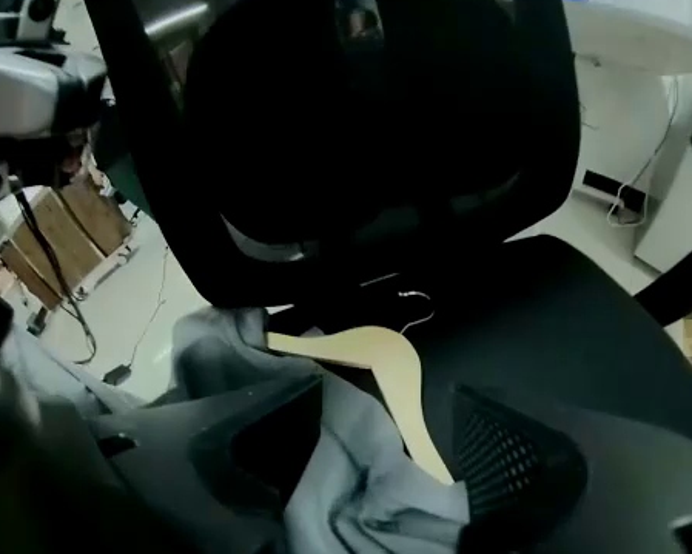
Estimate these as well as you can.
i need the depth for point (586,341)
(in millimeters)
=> It's 161 millimeters away.
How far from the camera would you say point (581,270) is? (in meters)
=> Approximately 0.204 meters.
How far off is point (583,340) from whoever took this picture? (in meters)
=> Its depth is about 0.163 meters.
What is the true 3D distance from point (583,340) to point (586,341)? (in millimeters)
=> It comes to 4 millimeters.
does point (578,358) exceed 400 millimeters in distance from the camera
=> nope
